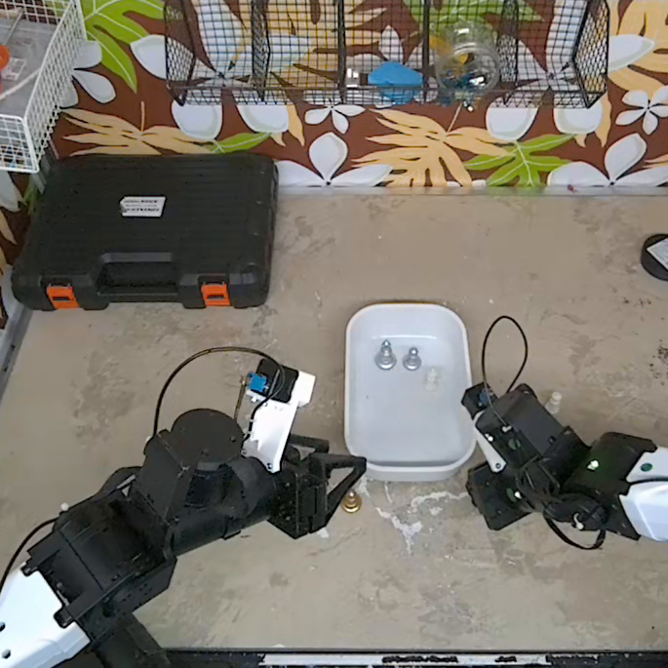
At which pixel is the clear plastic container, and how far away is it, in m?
(467, 60), 1.002 m
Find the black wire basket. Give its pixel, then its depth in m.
(302, 23), 0.979 m
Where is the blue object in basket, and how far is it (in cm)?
(395, 80), 97.8 cm
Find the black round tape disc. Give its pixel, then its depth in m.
(666, 255), 1.125 m
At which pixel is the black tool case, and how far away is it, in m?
(96, 230), 1.107 m
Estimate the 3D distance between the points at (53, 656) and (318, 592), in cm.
39.3
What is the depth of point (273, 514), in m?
0.630
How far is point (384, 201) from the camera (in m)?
1.220
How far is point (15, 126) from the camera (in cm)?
78.1
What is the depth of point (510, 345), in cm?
104.3
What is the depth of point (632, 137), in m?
1.187
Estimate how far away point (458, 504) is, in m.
0.896
